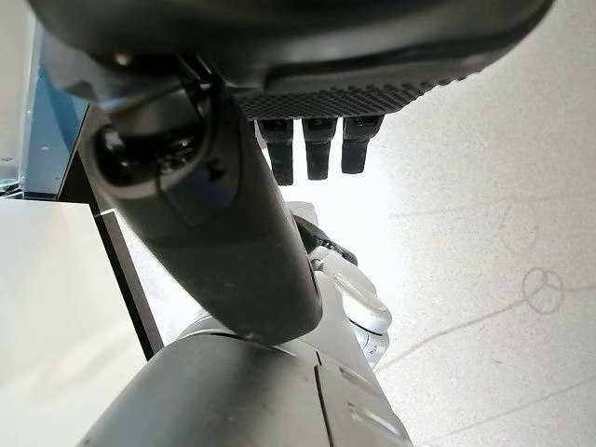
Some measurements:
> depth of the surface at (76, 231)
633mm.
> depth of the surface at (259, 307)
79mm.
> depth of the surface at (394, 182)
628mm.
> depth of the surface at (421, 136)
616mm.
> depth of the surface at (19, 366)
413mm.
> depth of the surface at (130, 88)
47mm.
